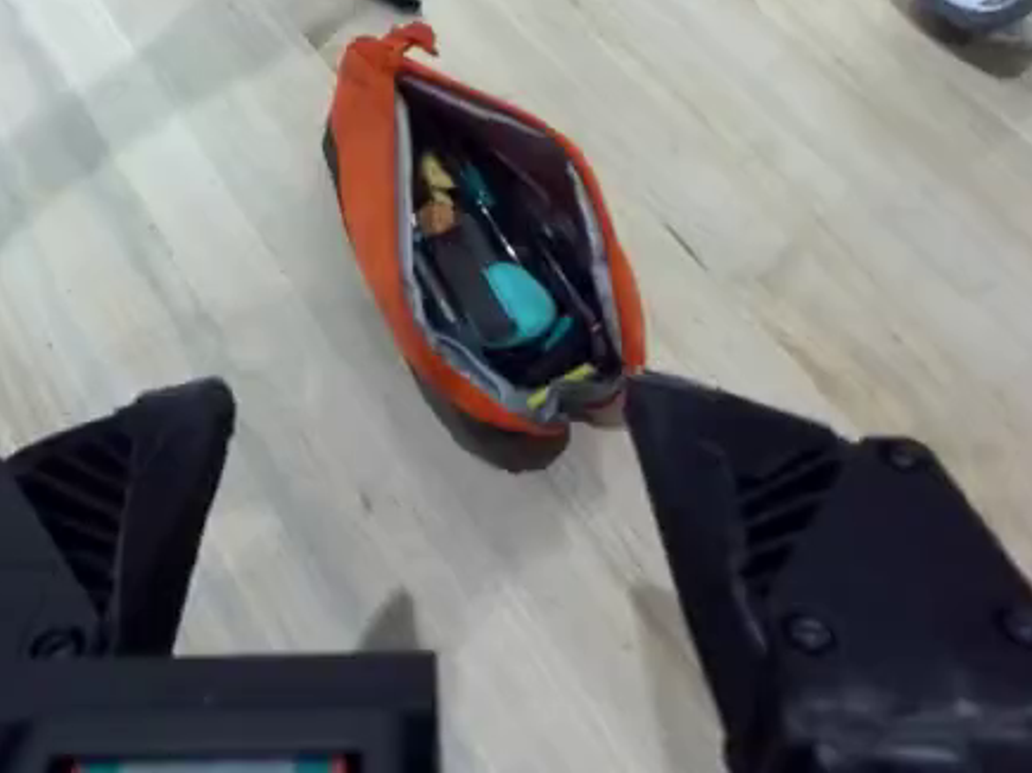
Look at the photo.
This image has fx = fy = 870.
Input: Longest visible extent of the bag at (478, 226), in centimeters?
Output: 21 centimeters
